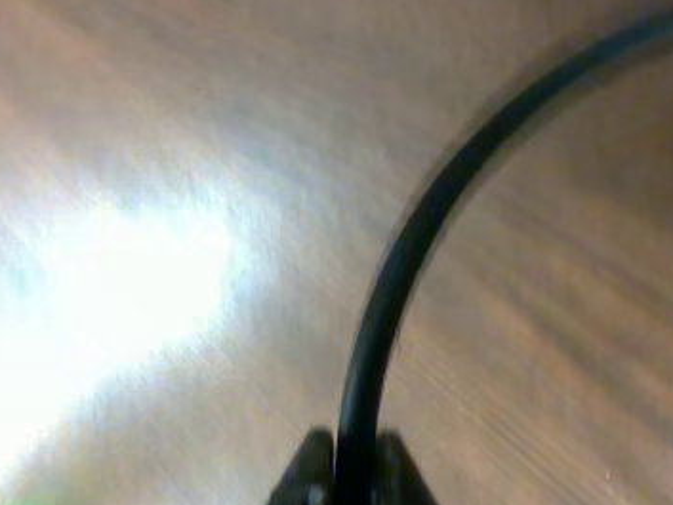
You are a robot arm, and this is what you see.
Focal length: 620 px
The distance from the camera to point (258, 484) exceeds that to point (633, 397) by 0.071 m.
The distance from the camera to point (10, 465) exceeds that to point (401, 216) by 0.129 m.
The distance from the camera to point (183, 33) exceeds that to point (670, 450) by 0.090 m.
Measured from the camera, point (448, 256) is 0.172 m away.
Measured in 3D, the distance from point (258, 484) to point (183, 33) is 0.166 m.
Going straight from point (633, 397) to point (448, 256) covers 0.058 m.
